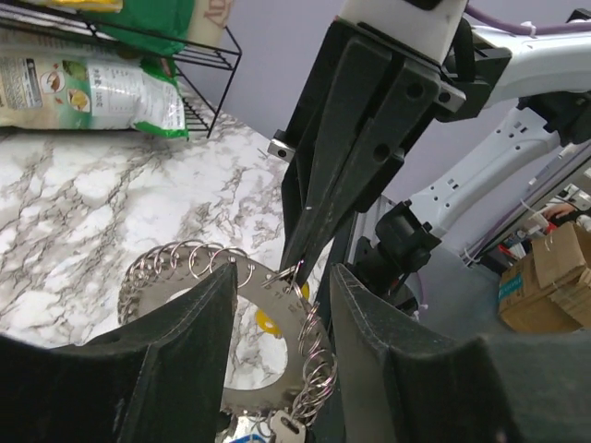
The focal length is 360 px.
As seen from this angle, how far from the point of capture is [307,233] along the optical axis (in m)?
0.18

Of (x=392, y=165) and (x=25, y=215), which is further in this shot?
(x=25, y=215)

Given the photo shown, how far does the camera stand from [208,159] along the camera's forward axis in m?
0.63

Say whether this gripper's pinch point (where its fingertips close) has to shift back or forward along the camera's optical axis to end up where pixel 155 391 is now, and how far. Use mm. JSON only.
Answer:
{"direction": "back", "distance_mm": 88}

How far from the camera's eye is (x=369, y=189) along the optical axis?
0.23m

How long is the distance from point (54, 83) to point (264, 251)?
340 millimetres

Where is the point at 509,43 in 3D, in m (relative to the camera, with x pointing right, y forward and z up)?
(0.180, 0.305, 0.155)

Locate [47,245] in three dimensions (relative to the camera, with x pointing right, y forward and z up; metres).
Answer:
(-0.265, 0.379, -0.020)

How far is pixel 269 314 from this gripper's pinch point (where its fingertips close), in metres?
0.05

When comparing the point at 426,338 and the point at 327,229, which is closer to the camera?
the point at 426,338

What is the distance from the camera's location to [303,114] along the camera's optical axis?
0.702 ft

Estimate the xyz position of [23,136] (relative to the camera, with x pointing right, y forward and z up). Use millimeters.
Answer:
(-356, 464, 116)

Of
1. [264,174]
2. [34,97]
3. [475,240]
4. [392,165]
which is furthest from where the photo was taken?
[475,240]

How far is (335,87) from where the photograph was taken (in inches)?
6.88

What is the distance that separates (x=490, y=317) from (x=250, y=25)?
2.507 feet

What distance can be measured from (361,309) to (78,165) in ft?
1.64

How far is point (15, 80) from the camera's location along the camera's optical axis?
1.349 ft

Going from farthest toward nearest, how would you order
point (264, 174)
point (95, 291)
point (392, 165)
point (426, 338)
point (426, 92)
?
point (264, 174) > point (95, 291) > point (392, 165) > point (426, 92) > point (426, 338)

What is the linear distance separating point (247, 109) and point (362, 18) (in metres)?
0.68

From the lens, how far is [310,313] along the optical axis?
0.612 ft

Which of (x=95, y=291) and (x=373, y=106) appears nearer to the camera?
(x=373, y=106)

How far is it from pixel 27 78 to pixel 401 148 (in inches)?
17.53

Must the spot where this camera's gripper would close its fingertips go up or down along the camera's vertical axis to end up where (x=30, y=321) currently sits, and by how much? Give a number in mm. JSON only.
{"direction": "down", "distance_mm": 67}

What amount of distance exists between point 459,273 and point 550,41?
21.87 inches

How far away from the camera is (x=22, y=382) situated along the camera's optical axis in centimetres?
3.7

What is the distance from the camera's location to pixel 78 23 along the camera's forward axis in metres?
0.47

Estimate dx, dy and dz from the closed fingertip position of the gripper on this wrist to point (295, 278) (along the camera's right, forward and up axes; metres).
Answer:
(0.005, 0.034, -0.008)
